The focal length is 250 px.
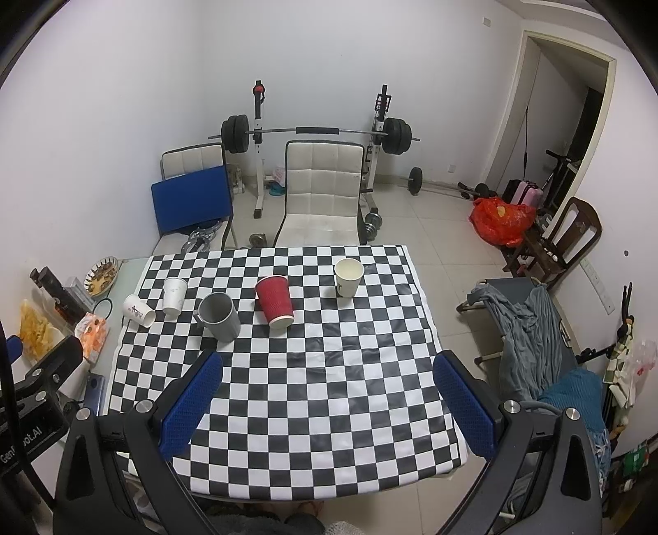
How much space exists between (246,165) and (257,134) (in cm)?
53.5

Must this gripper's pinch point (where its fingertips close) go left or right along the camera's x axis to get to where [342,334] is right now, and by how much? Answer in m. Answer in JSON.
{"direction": "right", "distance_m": 0.036}

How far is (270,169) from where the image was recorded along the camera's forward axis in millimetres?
2213

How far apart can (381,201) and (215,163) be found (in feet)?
5.113

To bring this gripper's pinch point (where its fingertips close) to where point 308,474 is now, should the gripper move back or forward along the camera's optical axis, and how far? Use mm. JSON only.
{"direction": "forward", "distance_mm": 260}

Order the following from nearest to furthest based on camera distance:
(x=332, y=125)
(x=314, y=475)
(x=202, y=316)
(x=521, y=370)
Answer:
(x=314, y=475), (x=202, y=316), (x=521, y=370), (x=332, y=125)

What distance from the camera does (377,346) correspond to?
58.3cm

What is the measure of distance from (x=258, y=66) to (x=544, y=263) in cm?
263.2

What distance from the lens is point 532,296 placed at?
1294 millimetres

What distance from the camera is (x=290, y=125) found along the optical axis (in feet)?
6.232

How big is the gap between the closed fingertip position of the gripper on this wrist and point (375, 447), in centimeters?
44.3

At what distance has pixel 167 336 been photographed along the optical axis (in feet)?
1.808

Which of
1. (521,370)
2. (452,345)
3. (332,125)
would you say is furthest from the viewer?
(332,125)

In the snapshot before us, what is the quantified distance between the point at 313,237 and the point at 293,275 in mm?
575

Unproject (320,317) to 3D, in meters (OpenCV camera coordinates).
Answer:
(-0.016, 0.094, 0.626)

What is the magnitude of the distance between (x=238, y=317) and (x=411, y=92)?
2.307 metres

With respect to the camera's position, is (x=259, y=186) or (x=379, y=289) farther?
(x=259, y=186)

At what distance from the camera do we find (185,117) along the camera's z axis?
1274mm

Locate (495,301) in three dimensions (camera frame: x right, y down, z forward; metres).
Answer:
(0.960, 0.124, 1.216)

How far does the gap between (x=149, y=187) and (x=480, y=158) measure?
3.096 m

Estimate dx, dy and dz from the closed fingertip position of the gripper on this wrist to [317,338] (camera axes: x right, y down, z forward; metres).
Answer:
(-0.023, 0.102, 0.460)

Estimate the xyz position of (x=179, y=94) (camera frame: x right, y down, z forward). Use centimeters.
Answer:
(-94.7, -118.9, 109.8)

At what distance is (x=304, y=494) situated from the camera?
359mm

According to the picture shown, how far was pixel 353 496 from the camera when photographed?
364mm

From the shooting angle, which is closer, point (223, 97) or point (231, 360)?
point (231, 360)

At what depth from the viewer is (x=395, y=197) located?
2.351 metres

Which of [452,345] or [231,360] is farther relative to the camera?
[452,345]
